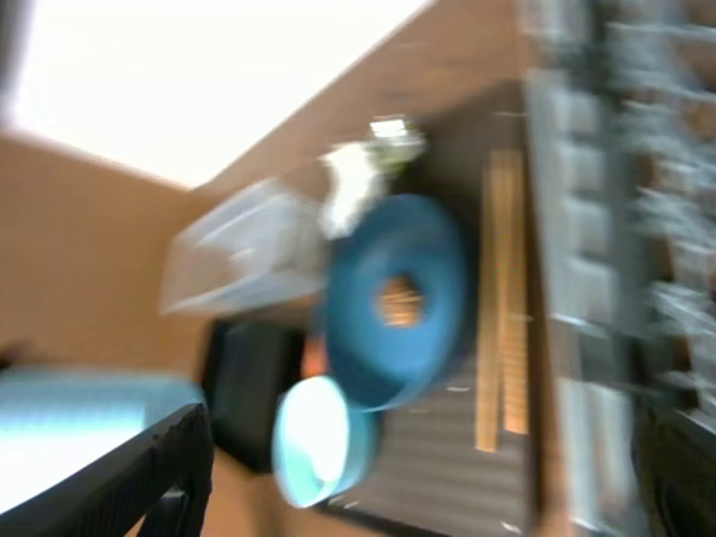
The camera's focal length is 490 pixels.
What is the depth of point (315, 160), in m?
0.726
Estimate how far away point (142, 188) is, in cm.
106.0
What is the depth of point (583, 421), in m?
0.231
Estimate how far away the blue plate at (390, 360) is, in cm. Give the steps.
Actual size: about 19.5 cm
Edges: (397, 196), (397, 404)
Apparent size = 404 - 196 = 208 px
Distance = focal length * actual size / apparent size = 490 * 19.5 / 208 = 45.9 cm
